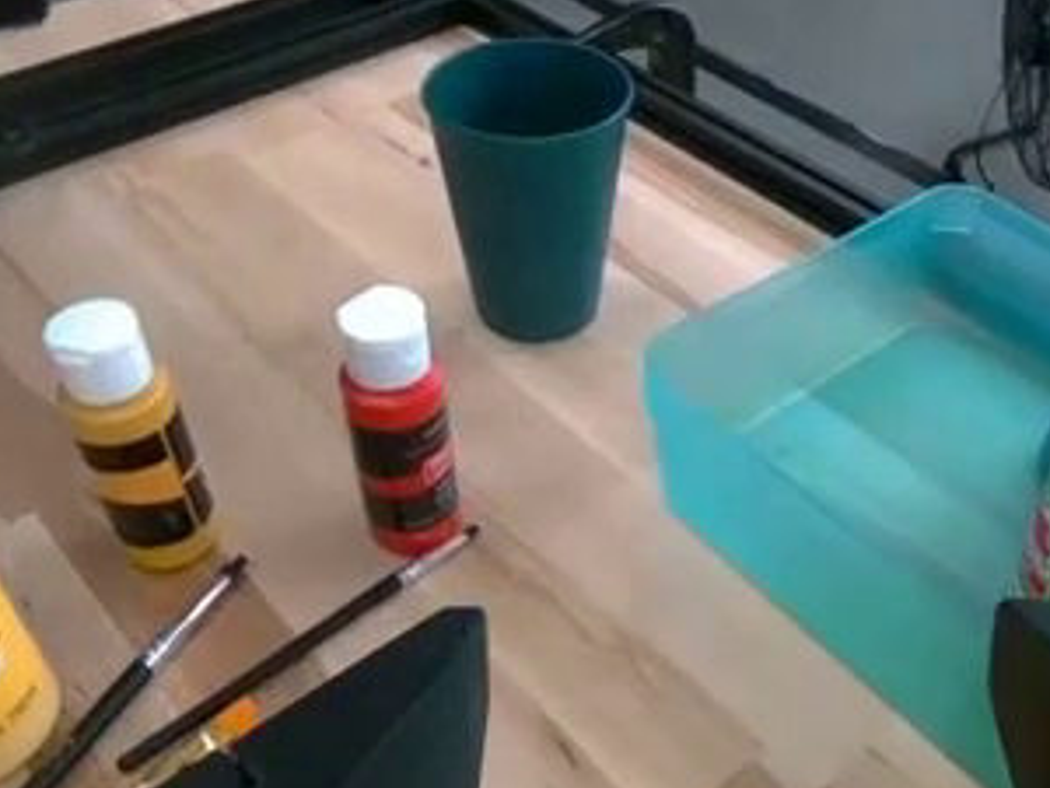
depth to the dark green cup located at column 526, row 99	477 millimeters
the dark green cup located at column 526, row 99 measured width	64 millimeters
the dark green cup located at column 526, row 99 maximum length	124 millimeters
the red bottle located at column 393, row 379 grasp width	31 millimeters
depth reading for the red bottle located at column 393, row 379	354 millimeters
